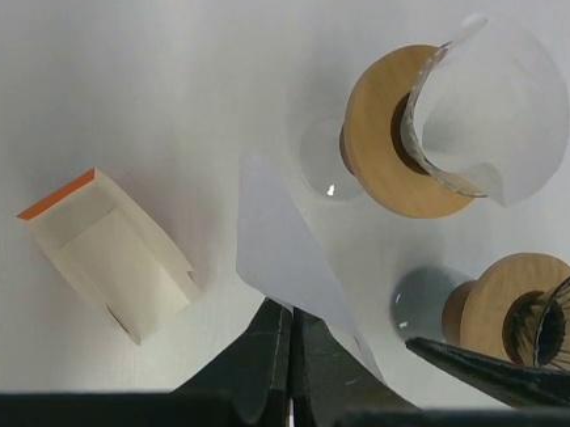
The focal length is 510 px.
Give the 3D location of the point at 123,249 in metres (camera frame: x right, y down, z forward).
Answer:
(-0.135, 0.030, 0.427)

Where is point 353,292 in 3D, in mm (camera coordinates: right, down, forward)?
(66, 77, 496)

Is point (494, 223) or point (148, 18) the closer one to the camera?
point (148, 18)

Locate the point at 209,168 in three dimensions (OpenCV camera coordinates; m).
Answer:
(-0.067, -0.039, 0.454)

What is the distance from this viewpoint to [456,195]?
0.37 m

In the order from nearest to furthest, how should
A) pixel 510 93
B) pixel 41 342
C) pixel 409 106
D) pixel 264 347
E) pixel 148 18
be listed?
1. pixel 264 347
2. pixel 409 106
3. pixel 510 93
4. pixel 41 342
5. pixel 148 18

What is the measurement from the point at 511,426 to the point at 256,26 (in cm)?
47.7

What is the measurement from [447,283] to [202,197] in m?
0.27

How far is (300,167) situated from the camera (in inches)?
18.94

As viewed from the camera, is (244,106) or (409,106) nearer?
(409,106)

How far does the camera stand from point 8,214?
1.313ft

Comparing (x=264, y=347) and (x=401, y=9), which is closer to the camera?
(x=264, y=347)

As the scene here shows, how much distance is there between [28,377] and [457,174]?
357mm

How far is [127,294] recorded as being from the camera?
427mm

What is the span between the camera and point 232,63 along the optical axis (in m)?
0.46

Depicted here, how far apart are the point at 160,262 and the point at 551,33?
0.50 metres

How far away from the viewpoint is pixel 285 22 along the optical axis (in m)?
0.48

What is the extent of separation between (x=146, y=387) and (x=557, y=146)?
1.184 ft

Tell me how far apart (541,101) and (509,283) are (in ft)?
0.46

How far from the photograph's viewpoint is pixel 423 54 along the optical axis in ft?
1.19

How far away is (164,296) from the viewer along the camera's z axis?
43.7 centimetres

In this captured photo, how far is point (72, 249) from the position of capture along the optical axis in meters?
0.41

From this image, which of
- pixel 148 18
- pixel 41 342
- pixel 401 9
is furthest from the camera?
pixel 401 9
